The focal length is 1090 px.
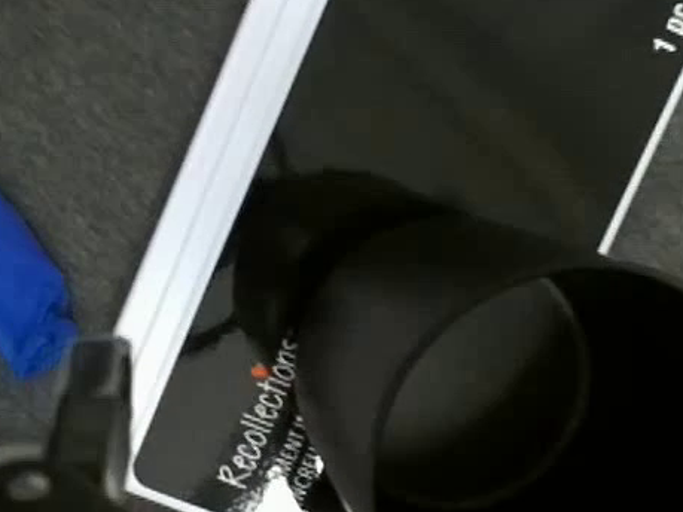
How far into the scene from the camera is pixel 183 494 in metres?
0.315

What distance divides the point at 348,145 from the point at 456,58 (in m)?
0.038

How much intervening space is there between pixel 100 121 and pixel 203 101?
30 millimetres

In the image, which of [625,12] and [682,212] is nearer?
[625,12]

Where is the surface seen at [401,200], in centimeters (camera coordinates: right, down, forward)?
(1.6, -1.6, 31.4)

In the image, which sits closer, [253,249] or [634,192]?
[253,249]

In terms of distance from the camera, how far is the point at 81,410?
130 mm

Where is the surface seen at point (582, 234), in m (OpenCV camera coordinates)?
(0.069, -0.006, 0.327)

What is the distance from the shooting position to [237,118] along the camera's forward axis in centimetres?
30.4

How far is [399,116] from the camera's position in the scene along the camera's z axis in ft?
1.018

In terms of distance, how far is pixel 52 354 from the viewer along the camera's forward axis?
0.310 metres

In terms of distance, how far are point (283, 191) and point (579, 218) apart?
87 mm

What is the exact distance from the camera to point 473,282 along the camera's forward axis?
0.235 m

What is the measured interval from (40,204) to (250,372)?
0.077m

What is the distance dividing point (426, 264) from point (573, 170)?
0.256 ft

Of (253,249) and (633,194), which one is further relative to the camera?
(633,194)

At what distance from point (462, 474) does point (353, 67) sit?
0.117m

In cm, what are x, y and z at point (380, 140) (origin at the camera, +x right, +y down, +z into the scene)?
(1.0, -3.2, 31.0)

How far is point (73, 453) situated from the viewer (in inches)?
4.78

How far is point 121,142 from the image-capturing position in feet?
1.010

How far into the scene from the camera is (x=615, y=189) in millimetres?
327
